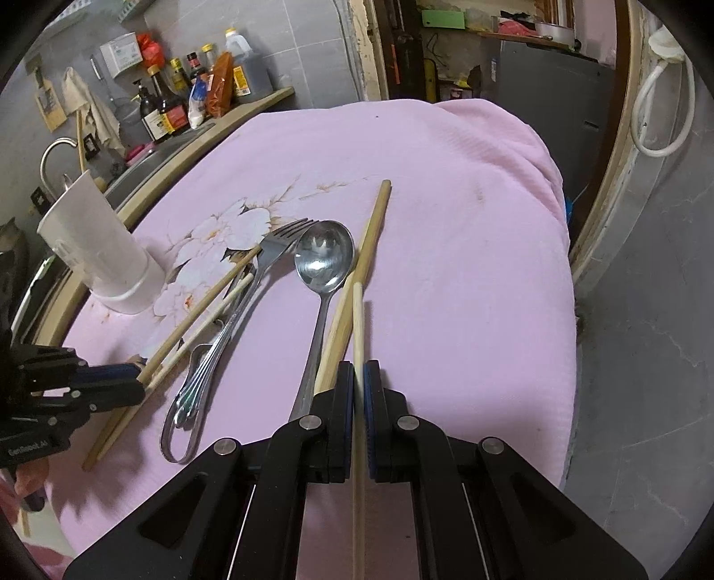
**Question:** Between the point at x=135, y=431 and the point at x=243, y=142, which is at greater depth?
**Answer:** the point at x=243, y=142

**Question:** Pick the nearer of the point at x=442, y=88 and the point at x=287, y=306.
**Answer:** the point at x=287, y=306

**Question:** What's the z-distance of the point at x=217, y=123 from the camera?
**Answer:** 0.51 m

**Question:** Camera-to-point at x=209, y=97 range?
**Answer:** 0.53 m

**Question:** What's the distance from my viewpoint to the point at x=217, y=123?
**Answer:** 0.52 m

